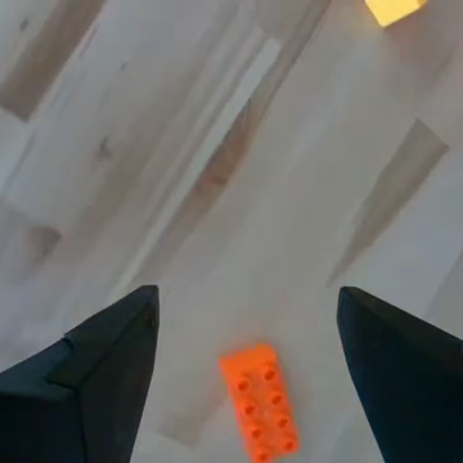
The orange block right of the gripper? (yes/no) yes
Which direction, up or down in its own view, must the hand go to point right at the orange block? down
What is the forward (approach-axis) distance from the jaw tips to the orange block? 10.0 centimetres
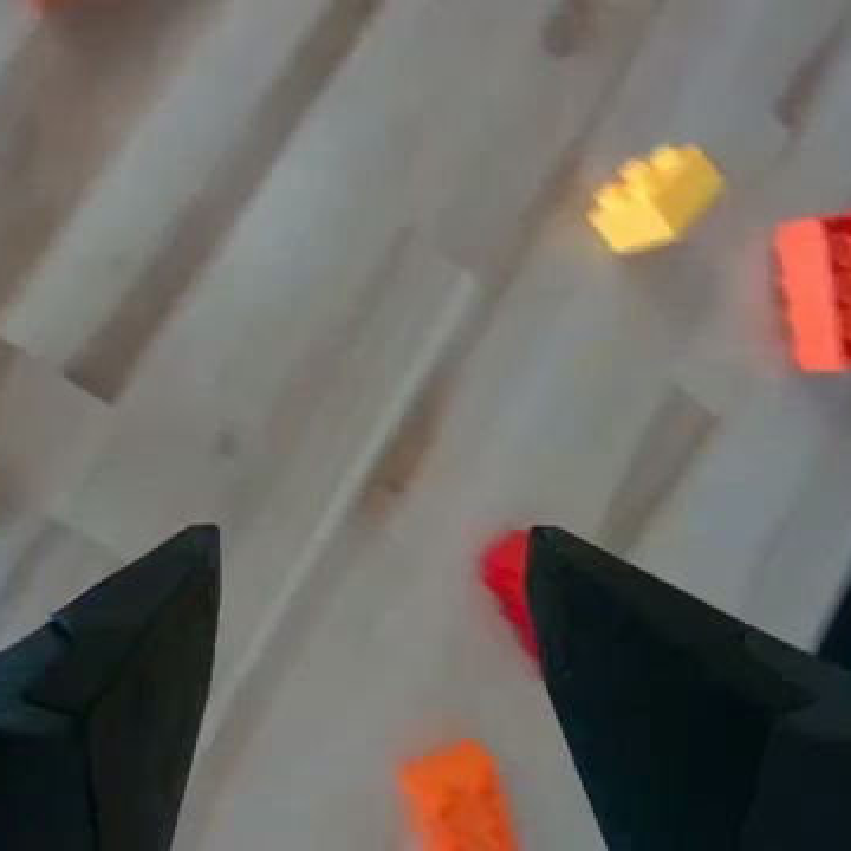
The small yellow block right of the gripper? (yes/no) yes
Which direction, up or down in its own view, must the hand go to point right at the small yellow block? up
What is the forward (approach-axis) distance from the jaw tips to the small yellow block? 19.2 centimetres
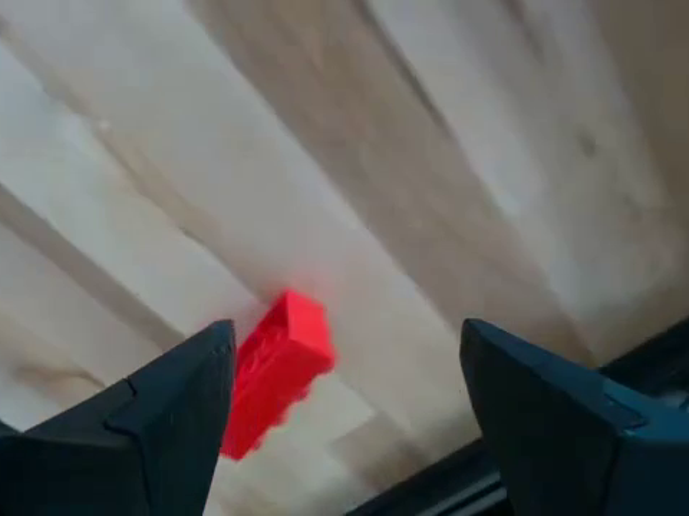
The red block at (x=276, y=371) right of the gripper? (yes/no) no
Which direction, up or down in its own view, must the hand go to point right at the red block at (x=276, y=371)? down
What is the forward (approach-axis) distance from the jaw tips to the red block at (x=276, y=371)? 4.7 centimetres
